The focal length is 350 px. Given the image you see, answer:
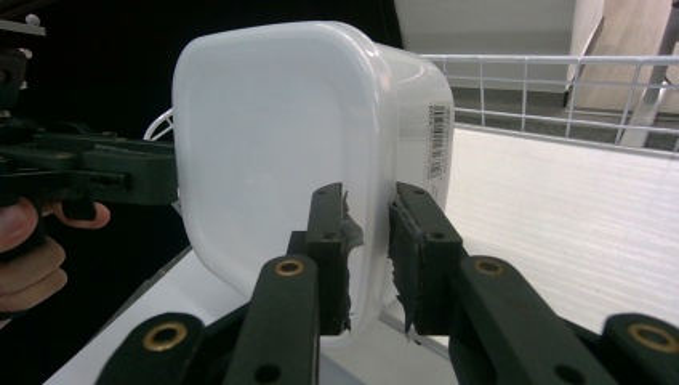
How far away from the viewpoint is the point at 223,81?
166mm

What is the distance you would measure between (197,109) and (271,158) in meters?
0.055

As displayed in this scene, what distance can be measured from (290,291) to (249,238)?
12.5 centimetres

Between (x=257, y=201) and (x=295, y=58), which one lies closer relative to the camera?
(x=295, y=58)

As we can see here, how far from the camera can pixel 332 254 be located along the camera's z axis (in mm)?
75

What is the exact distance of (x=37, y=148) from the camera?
0.612 ft

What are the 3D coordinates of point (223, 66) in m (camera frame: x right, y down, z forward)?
(-0.054, -0.059, 0.163)

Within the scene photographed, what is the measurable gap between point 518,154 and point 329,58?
15.6 cm

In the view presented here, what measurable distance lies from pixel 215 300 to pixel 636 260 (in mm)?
442

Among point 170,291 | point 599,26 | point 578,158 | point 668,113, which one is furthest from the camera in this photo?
point 599,26

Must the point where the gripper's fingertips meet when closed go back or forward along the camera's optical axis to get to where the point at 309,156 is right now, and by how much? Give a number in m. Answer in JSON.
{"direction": "forward", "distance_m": 0.024}

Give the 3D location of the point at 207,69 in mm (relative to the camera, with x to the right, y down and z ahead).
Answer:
(-65, -60, 170)

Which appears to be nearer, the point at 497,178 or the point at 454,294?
the point at 454,294

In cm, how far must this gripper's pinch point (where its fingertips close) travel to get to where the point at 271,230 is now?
7.2

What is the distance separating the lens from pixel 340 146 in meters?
0.118

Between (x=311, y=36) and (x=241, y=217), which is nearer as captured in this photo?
(x=311, y=36)

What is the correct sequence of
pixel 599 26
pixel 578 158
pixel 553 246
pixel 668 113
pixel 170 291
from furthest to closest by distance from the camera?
pixel 599 26 → pixel 668 113 → pixel 170 291 → pixel 578 158 → pixel 553 246

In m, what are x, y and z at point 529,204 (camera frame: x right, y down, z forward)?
(0.102, 0.007, 0.186)

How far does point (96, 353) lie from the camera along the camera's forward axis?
0.450 metres

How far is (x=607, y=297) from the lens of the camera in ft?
0.474

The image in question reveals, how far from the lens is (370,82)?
9.9cm

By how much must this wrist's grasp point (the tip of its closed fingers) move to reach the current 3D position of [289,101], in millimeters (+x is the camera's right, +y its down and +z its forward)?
(-28, -42, 25)

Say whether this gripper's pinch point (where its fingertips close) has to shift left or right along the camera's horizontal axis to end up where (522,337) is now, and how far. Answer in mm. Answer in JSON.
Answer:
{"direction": "right", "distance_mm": 18}

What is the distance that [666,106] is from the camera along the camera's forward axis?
4.319 feet

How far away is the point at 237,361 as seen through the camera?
4.7 centimetres

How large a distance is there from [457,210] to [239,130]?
126 mm

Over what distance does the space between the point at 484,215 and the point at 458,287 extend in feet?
0.439
